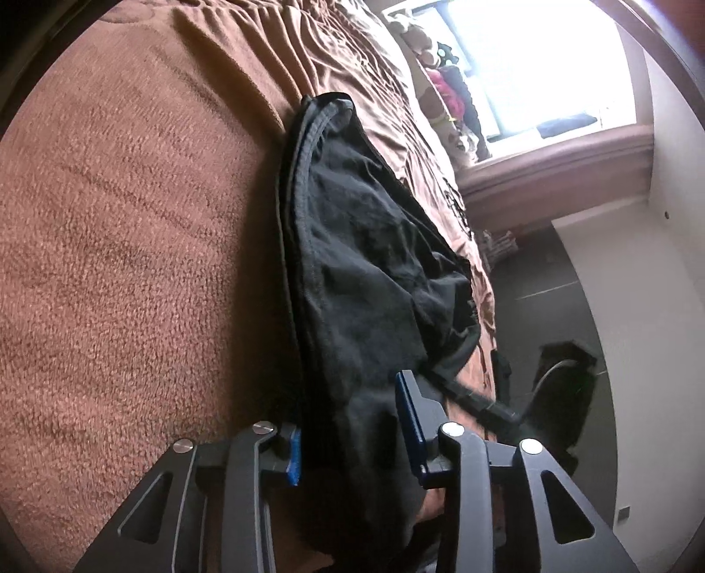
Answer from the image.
Tell me the distance from the viewpoint to the surface at [205, 207]. In millimeters, please. Just the number.
94
At which pixel can you see a brown bed, and how far away, in millimeters? Not visible? Then just say skip.
[131, 246], 64 millimetres
